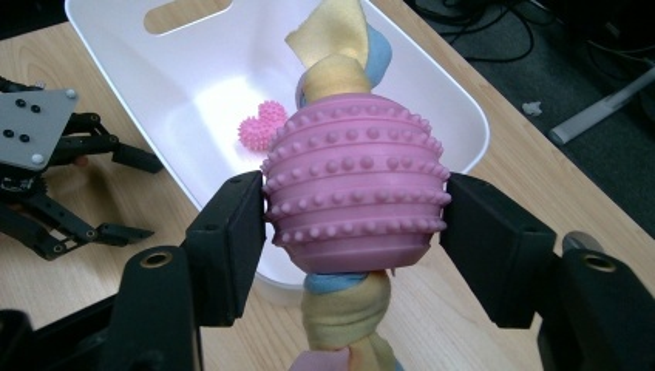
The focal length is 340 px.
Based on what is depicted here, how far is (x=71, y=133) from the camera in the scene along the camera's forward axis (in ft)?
0.907

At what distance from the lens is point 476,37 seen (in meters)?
1.468

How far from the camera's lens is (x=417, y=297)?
1.011ft

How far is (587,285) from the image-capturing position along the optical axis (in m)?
0.060

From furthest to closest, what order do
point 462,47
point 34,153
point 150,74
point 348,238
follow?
point 462,47 → point 150,74 → point 34,153 → point 348,238

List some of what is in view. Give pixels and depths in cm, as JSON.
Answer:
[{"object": "bin", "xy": [456, 146], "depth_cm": 23.9}]

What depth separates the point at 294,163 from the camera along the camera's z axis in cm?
9.1

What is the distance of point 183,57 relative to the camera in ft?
1.061

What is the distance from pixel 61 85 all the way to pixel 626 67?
2035 millimetres

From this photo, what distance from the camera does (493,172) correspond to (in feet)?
1.247

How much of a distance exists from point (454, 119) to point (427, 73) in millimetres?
39

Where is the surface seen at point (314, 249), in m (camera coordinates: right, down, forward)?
(-0.003, 0.016, 0.087)

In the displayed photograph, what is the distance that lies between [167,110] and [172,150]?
48mm

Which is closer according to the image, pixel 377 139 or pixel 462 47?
pixel 377 139

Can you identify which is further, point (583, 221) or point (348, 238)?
point (583, 221)

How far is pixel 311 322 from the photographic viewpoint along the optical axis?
0.094 metres

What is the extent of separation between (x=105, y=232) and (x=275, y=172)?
0.229 metres

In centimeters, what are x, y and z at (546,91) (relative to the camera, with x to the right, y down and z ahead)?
(91.2, -39.2, 137.9)
